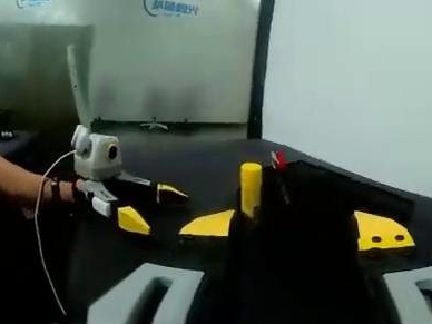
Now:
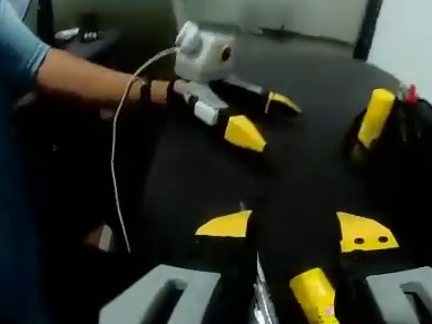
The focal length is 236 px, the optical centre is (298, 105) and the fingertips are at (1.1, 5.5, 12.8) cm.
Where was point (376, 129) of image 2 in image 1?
[254, 198]
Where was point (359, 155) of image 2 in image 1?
[248, 224]
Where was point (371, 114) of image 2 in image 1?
[245, 185]
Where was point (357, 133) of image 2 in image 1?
[241, 204]
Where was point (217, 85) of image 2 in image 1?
[110, 181]
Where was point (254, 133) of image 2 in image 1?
[140, 219]
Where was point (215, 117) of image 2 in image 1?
[108, 209]
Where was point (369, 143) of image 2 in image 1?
[251, 211]
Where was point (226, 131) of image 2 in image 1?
[119, 221]
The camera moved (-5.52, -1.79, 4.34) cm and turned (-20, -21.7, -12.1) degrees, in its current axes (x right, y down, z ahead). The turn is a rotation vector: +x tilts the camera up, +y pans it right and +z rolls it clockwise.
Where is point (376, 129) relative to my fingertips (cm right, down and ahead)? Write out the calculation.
Same point in image 1: (254, 198)
Lens distortion: too large to triangulate
Estimated depth: about 30.5 cm
Right of the camera: about 10.6 cm
Down from the camera: about 3.2 cm
From the fingertips = (right, down, depth) - fingertips = (10.6, 3.2, 30.5) - (1.1, 5.5, 12.8) = (9.5, -2.3, 17.7) cm
Between the fingers? no
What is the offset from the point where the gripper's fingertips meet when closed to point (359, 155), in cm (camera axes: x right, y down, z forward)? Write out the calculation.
Same point in image 1: (248, 224)
Lens distortion: too large to triangulate
Estimated depth: about 34.4 cm
Right of the camera: about 9.2 cm
Down from the camera: about 7.5 cm
From the fingertips = (right, down, depth) - fingertips = (9.2, 7.5, 34.4) - (1.1, 5.5, 12.8) = (8.1, 2.0, 21.6) cm
Between the fingers? no
